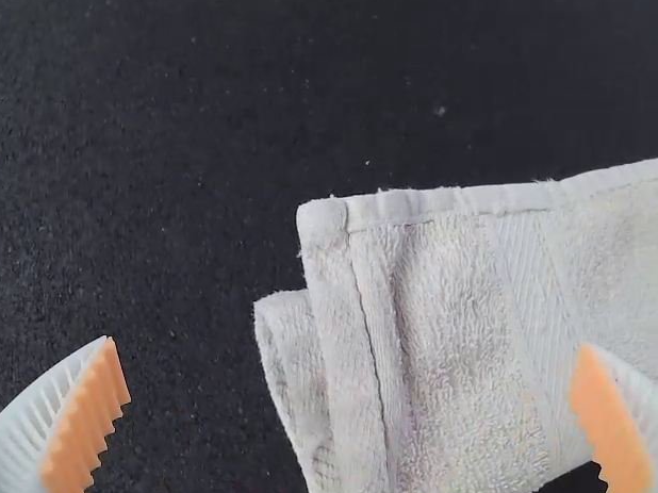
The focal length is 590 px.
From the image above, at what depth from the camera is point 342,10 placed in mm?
217

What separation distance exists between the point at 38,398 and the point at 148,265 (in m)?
0.105

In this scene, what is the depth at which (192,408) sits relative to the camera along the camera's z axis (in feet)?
0.575

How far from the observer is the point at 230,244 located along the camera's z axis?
0.189m

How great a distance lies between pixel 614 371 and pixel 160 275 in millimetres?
143

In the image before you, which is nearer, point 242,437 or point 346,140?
point 242,437

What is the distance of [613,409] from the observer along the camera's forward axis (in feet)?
0.266

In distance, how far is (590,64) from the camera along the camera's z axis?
0.225 m

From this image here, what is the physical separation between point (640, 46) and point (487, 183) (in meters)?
0.125

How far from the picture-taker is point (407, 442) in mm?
139

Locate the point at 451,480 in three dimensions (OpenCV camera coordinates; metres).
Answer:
(0.031, 0.060, 0.138)

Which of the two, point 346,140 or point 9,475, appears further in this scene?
point 346,140

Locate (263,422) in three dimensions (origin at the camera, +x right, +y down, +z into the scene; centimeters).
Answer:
(-2.1, 5.5, 17.6)

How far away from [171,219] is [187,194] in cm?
1.0

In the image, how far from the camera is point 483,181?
20.4cm

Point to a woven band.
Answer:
(533, 282)

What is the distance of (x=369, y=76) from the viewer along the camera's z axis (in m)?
0.210

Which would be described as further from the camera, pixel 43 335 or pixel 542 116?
pixel 542 116
